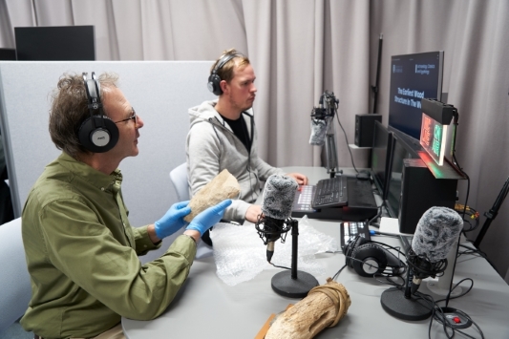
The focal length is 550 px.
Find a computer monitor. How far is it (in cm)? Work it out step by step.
Location: (413, 88)
Endpoints: (400, 130), (425, 52)
Size in pixels = √((425 − 400)² + (130 − 52)²) = 82 px
True size ≈ 31.7 cm
Distance from the camera = focal length × true size ÷ size in pixels = 550 × 31.7 ÷ 82 = 212.6 cm
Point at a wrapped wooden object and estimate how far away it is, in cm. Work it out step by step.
Location: (214, 193)
Endpoints: (183, 219), (234, 178)
Size in pixels = √((234 − 183)² + (219 − 178)²) = 65 px
True size ≈ 22.3 cm
Distance from the camera = focal length × true size ÷ size in pixels = 550 × 22.3 ÷ 65 = 188.7 cm
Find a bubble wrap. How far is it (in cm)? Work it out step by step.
Location: (253, 251)
Endpoints: (214, 253), (337, 247)
Size in pixels = √((337 − 214)² + (253 − 247)²) = 123 px
True size ≈ 39.6 cm
Distance from the camera = focal length × true size ÷ size in pixels = 550 × 39.6 ÷ 123 = 177.1 cm
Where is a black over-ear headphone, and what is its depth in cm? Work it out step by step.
Location: (96, 121)
Endpoints: (92, 73), (101, 152)
Size in pixels = √((101 − 92)² + (152 − 73)²) = 80 px
True size ≈ 22.2 cm
Distance from the camera = focal length × true size ÷ size in pixels = 550 × 22.2 ÷ 80 = 152.6 cm
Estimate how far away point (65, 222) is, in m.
1.455
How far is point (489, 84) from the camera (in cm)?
228.9
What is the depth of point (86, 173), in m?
1.564
